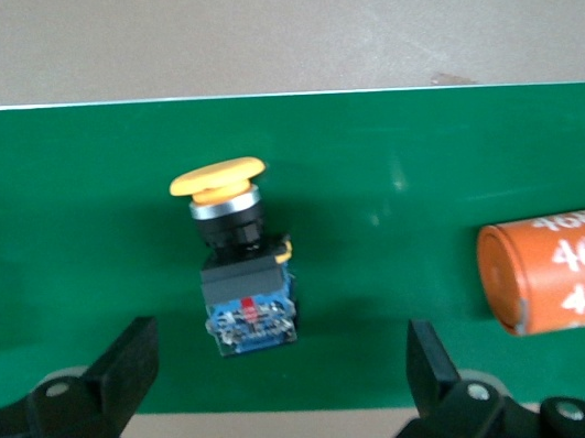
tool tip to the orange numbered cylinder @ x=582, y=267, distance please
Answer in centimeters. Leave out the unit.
11.5
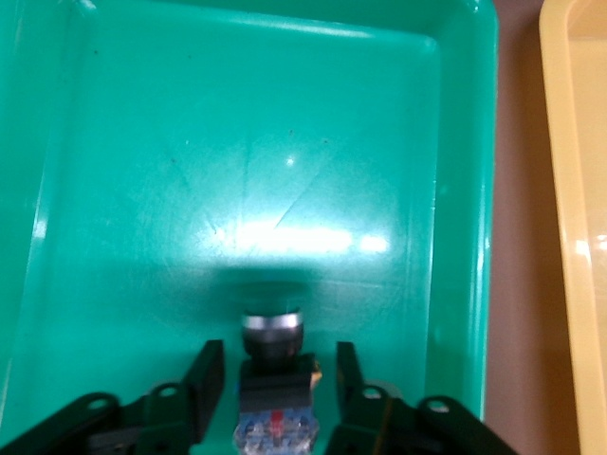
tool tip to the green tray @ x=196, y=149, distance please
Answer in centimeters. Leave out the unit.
11.9
